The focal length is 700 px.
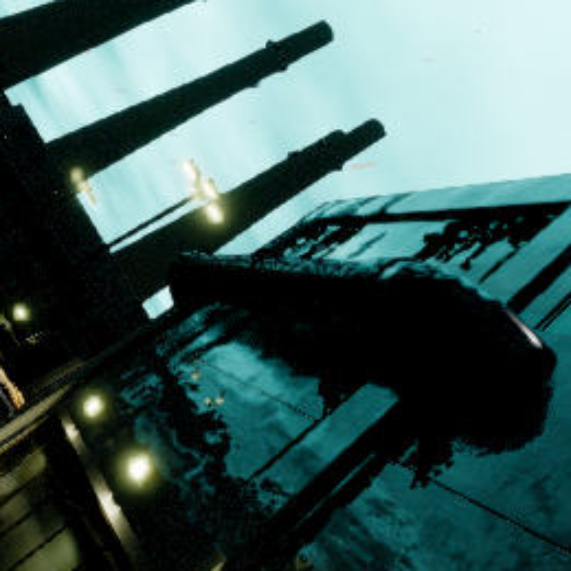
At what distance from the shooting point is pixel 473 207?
12.9 metres

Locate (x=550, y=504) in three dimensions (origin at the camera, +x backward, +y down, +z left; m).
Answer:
(-5.99, 1.73, -2.20)

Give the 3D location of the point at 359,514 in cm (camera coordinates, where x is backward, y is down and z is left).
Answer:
(-745, 212, -80)

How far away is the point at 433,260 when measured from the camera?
12383 mm

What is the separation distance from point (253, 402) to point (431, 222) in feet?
17.8

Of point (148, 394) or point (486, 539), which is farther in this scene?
point (148, 394)

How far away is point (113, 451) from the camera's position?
13.0m

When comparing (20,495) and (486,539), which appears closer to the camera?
(486,539)

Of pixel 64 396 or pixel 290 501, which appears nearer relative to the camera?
pixel 290 501

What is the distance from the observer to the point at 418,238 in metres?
14.0

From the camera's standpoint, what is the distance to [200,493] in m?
9.83

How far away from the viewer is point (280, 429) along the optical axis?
33.1 ft

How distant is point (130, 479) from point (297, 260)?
3.95 m

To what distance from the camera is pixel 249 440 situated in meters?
10.3

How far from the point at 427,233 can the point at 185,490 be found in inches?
250

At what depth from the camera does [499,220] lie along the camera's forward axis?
12.0 meters

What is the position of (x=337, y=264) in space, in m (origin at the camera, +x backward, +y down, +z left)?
(-10.61, -0.36, -0.83)

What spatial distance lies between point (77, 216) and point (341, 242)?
43.4 meters

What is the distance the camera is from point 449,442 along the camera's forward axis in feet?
24.4

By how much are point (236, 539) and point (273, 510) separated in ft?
1.40

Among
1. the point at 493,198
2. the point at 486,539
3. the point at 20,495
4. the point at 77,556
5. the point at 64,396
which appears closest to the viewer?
the point at 486,539

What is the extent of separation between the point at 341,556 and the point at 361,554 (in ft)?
0.74

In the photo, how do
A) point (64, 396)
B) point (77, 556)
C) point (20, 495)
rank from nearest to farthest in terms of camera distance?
1. point (77, 556)
2. point (20, 495)
3. point (64, 396)
